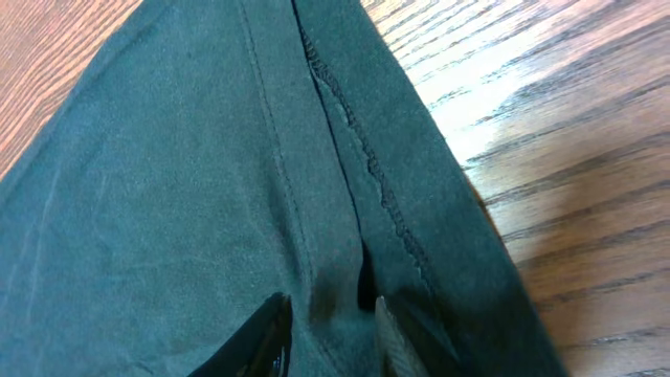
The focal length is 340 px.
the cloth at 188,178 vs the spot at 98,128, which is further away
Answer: the spot at 98,128
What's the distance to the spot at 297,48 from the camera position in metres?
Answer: 0.119 m
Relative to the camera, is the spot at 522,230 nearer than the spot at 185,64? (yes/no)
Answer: yes
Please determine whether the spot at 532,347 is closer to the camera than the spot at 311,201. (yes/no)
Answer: yes
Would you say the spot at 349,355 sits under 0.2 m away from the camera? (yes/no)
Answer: yes
